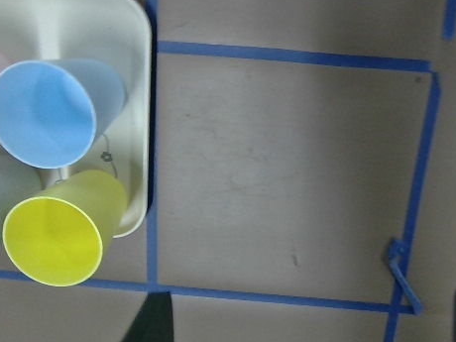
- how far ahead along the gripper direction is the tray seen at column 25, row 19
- roughly 23.4 centimetres
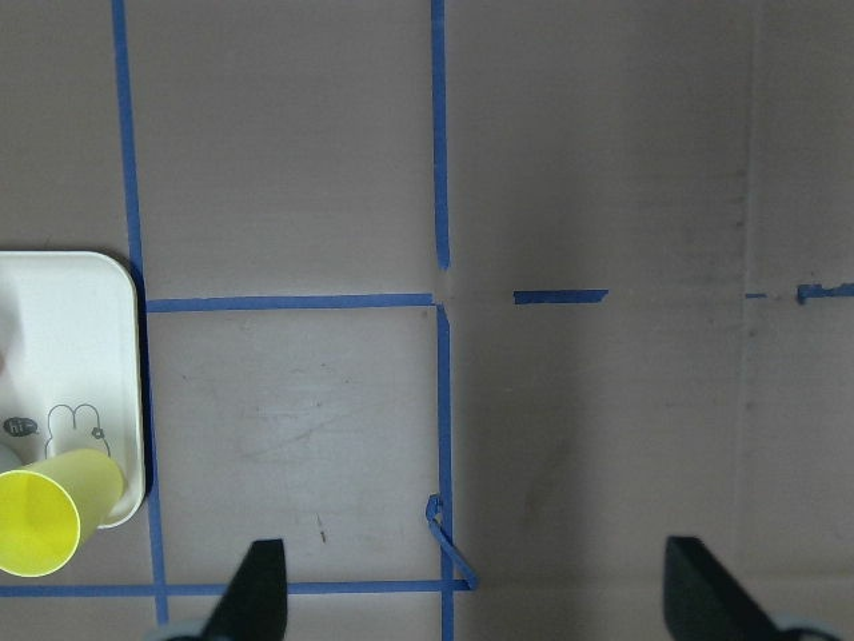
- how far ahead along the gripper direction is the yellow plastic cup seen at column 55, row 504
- roughly 30.9 centimetres
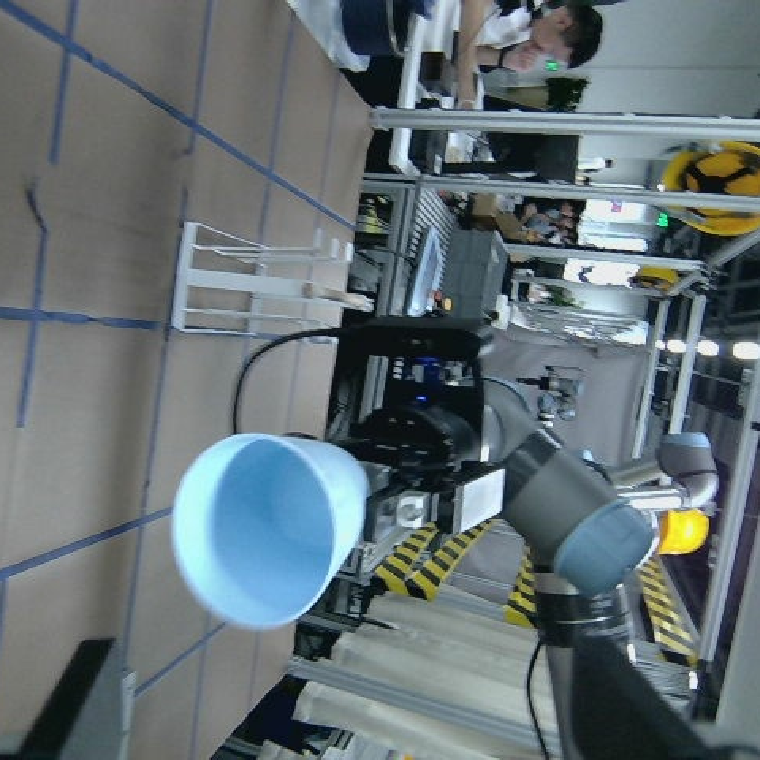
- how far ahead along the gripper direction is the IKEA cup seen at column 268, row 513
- roughly 19.5 centimetres
